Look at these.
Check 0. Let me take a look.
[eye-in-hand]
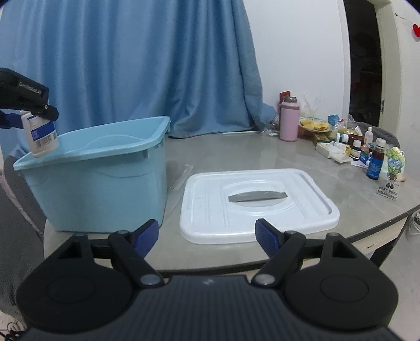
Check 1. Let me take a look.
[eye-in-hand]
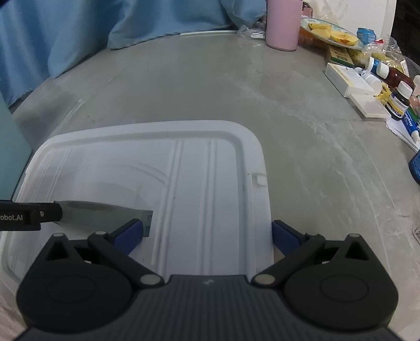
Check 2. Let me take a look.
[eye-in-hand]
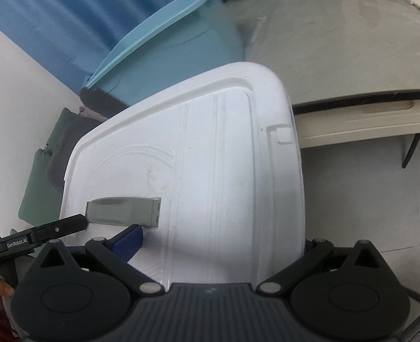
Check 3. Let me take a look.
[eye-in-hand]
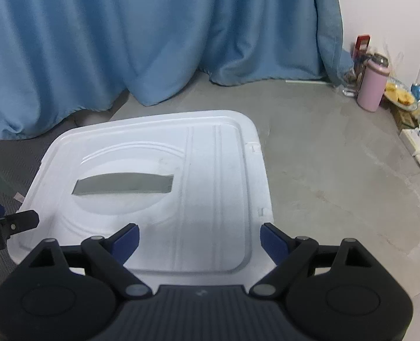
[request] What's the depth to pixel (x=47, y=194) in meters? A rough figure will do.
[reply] 0.22m
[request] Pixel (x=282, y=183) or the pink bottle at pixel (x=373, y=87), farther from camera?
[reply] the pink bottle at pixel (x=373, y=87)
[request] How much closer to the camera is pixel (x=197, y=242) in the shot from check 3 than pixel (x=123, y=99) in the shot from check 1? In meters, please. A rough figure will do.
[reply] 0.11m
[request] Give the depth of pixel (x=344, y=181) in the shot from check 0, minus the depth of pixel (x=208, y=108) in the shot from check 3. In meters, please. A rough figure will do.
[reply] -0.15m
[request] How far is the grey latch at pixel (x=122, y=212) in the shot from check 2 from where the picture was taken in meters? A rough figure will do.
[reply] 0.15m
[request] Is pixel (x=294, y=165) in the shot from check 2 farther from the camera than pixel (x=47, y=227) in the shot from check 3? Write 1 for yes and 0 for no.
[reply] 0
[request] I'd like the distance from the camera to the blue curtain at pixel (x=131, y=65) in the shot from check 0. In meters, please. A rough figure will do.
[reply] 0.72m
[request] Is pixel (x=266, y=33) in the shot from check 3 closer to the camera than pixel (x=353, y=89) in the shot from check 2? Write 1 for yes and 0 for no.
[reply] 0
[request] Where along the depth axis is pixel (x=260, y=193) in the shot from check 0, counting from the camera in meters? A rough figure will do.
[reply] 0.42m
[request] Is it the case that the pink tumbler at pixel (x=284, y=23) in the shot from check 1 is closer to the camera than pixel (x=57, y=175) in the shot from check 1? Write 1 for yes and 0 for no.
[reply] 0
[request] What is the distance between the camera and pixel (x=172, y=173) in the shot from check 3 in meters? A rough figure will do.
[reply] 0.22m
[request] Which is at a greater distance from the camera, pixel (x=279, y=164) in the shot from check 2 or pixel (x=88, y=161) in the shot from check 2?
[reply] pixel (x=88, y=161) in the shot from check 2
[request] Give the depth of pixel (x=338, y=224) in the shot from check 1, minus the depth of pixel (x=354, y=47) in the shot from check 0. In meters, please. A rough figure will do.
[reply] -2.19m
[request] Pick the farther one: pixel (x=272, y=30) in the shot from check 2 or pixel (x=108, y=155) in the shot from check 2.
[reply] pixel (x=272, y=30) in the shot from check 2
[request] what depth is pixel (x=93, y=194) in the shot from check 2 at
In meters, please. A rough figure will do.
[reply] 0.19m
